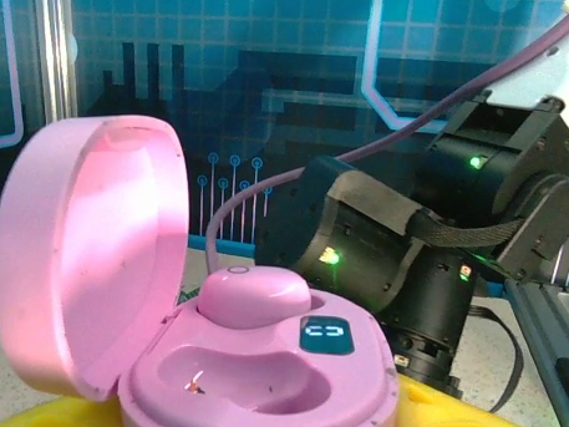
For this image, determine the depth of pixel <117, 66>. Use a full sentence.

The distance between the camera and pixel <117, 66> comes out to 77.2 centimetres.

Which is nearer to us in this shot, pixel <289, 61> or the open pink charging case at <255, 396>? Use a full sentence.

Looking at pixel <289, 61> and the open pink charging case at <255, 396>, what sits nearer the lens is the open pink charging case at <255, 396>.

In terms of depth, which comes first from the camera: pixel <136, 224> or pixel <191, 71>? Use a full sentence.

Of pixel <136, 224> and pixel <191, 71>, nearest the camera position is pixel <136, 224>.

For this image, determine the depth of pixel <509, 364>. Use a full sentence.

In this image, the depth of pixel <509, 364> is roughly 50.8 centimetres.

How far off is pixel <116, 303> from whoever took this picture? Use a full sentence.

The depth of pixel <116, 303> is 8.0 centimetres.

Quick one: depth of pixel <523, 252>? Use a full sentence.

Measured from the camera, pixel <523, 252> is 23.8 centimetres away.

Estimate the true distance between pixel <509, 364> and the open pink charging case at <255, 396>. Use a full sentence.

From pixel <509, 364> to the open pink charging case at <255, 396> it is 51.5 centimetres.

